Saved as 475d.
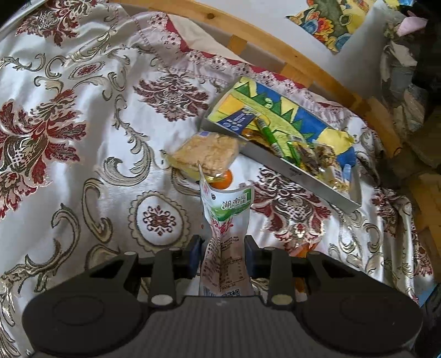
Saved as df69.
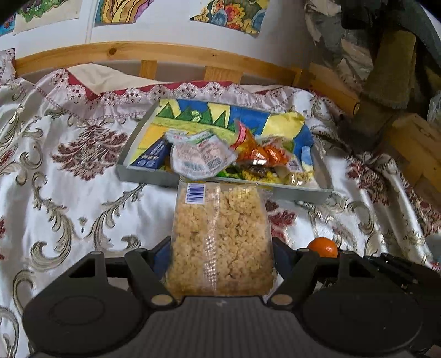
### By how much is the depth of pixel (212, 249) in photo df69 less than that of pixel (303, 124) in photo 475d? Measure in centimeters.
36.0 centimetres

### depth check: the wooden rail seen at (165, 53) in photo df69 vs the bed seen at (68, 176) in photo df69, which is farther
The wooden rail

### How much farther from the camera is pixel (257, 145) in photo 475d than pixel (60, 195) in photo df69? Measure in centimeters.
9.3 centimetres

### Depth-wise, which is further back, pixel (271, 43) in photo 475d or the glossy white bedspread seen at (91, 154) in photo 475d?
Pixel (271, 43) in photo 475d

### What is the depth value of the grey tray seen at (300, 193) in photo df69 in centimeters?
Approximately 30.6 centimetres

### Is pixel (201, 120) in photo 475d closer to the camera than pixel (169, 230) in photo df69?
No

